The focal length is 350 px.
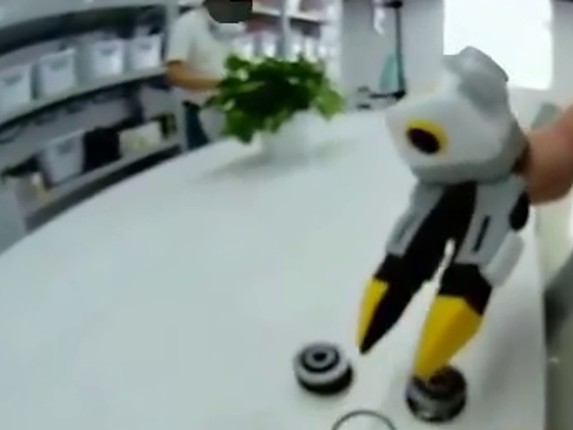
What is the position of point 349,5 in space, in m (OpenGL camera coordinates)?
(0.762, 3.322, -4.799)

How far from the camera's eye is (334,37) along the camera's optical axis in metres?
4.42

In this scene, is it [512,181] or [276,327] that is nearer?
[512,181]

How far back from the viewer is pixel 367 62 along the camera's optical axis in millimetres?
4949

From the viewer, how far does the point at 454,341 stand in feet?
0.52

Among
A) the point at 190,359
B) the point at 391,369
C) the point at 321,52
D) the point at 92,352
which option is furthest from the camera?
the point at 321,52

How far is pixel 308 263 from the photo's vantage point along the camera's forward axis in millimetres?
418

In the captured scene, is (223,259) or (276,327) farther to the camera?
(223,259)

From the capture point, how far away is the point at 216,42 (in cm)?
164.2

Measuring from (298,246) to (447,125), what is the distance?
12.04 inches

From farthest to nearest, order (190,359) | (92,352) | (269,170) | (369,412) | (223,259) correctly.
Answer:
1. (269,170)
2. (223,259)
3. (92,352)
4. (190,359)
5. (369,412)

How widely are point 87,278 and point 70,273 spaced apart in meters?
0.07

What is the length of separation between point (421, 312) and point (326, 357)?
0.11 m

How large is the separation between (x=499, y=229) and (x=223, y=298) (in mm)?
293

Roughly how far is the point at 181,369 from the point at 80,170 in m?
2.35

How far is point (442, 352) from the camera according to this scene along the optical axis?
15.8cm

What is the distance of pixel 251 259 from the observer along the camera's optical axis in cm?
44.9

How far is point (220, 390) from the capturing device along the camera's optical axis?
254mm

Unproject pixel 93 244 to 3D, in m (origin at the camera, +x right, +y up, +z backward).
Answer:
(-0.391, -0.041, -0.634)

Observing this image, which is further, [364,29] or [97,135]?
[364,29]

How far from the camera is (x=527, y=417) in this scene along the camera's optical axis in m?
0.17

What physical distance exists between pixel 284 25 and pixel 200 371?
372.1cm

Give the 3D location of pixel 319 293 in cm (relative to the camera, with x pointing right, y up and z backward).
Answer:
(3.4, -8.0, -35.6)
